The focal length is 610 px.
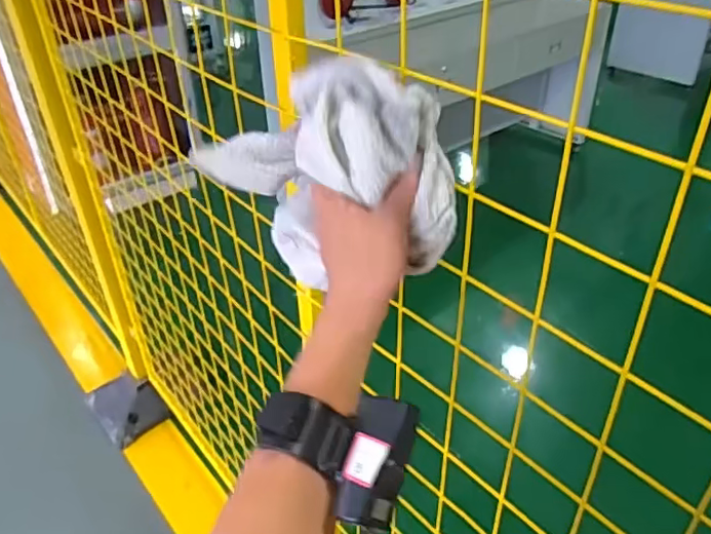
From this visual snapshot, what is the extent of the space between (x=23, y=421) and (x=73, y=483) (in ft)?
0.860

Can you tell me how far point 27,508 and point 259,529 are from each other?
1.705m

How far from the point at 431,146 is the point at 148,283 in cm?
106.7

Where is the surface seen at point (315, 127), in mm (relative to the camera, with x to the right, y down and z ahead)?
(-27, -94, 414)

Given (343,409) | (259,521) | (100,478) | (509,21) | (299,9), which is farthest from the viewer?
(509,21)

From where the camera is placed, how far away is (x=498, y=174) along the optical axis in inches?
108.68

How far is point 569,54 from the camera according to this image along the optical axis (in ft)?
8.777

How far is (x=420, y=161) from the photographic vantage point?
1.370 feet

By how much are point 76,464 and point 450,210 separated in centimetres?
172.2

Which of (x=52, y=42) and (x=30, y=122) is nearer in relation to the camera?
(x=52, y=42)

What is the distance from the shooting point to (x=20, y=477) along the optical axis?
174.8 cm

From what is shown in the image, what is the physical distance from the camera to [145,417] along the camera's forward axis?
71.13 inches

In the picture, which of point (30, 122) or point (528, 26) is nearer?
point (30, 122)

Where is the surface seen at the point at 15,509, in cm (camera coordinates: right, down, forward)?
(-94.5, 67.5, 169.4)

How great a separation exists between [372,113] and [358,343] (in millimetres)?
149

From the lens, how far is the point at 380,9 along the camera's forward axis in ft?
7.783

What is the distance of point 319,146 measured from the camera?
415mm

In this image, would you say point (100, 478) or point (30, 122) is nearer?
point (100, 478)

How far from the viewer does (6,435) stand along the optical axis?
1.804 m

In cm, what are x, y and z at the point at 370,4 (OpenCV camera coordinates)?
(6.0, -101.2, 234.9)

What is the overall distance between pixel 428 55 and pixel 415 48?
0.222 ft

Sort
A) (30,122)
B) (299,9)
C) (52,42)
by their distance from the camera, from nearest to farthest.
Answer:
(299,9)
(52,42)
(30,122)

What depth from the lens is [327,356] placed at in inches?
14.85
